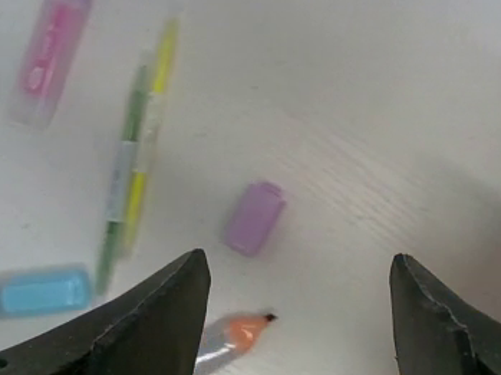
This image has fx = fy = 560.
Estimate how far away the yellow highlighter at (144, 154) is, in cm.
33.5
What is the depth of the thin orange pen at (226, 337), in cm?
34.4
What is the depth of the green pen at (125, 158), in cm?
33.6
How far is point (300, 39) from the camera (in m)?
0.345
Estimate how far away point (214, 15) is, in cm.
33.9
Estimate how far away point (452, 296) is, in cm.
11.2
